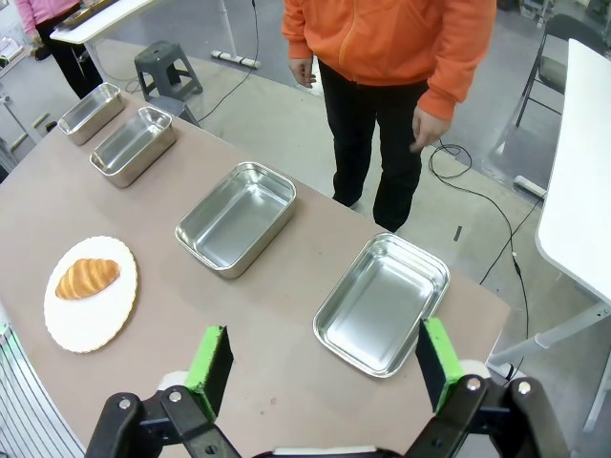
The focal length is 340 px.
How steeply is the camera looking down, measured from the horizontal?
59 degrees
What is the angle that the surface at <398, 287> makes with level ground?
2 degrees
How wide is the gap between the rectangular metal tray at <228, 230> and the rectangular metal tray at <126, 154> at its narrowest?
19 cm
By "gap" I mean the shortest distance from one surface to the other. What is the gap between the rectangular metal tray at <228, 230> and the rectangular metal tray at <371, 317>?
12 cm
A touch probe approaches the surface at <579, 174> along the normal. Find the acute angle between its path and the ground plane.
89 degrees
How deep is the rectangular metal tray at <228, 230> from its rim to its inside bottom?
5 cm
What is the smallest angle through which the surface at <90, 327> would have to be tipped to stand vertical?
83 degrees
